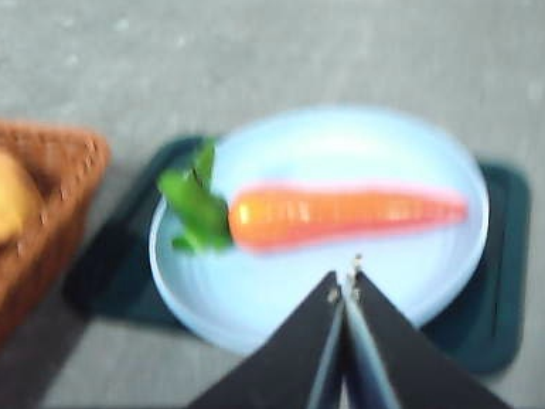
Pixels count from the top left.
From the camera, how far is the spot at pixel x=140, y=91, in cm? 55.7 centimetres
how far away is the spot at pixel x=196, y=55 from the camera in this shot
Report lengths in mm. 585 millimetres
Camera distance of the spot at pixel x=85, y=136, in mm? 411 millimetres
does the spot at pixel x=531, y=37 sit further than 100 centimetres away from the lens no
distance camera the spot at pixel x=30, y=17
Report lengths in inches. 27.4 inches
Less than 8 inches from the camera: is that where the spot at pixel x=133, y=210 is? no
